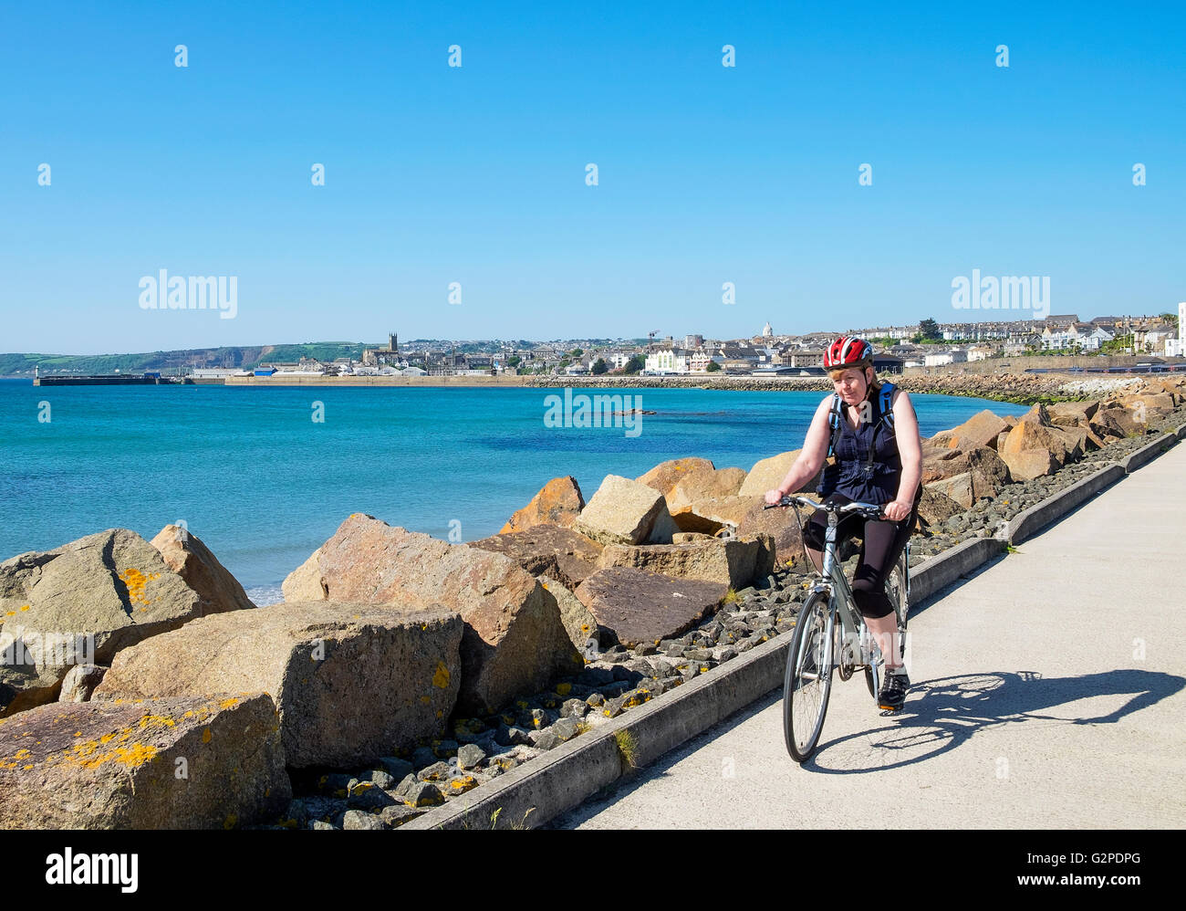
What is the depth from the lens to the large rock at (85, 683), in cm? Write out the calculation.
Edge pixels: (58, 700), (105, 667)
Actual size across the view ≈ 30.8 cm
Apparent size = √((105 − 58)² + (700 − 667)²) = 57 px
Focal length ≈ 970 px
Distance from the camera = focal length × actual size ÷ apparent size = 970 × 30.8 ÷ 57 = 524.1 cm
